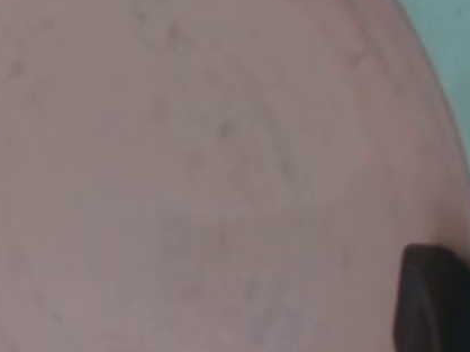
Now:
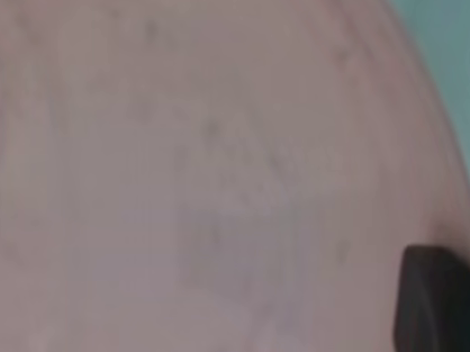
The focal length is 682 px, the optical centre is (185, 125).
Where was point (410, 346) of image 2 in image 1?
on the gripper
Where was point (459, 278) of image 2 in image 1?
on the gripper
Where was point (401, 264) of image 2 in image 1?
on the gripper
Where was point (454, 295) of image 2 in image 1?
on the gripper
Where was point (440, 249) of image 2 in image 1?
on the gripper
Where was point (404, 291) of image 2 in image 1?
on the gripper
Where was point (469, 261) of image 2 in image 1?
on the gripper
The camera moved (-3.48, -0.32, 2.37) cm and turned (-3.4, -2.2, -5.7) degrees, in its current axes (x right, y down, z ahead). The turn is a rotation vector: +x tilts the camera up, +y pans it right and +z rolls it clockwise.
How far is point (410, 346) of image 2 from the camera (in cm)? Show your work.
In image 1: it moves with the camera, so can't triangulate
Depth by eye ≈ 11.7 cm
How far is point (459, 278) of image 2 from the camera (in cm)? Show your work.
In image 1: it moves with the camera, so can't triangulate
Depth by eye ≈ 11.0 cm
